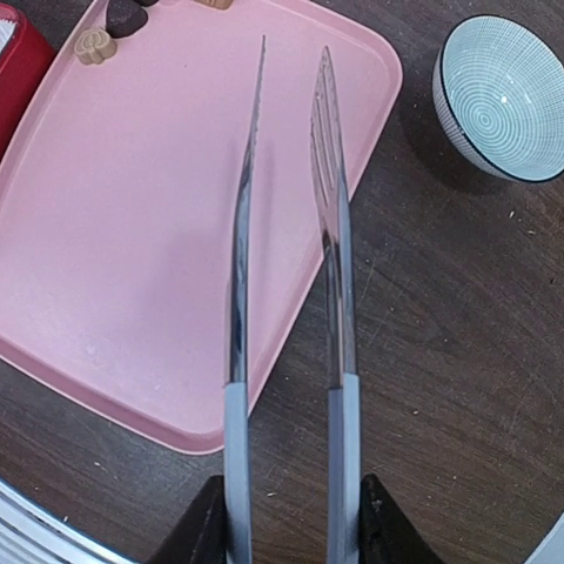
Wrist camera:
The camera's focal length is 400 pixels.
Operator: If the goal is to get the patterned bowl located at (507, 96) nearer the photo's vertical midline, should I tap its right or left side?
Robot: right
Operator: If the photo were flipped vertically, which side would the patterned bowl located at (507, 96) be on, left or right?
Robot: right
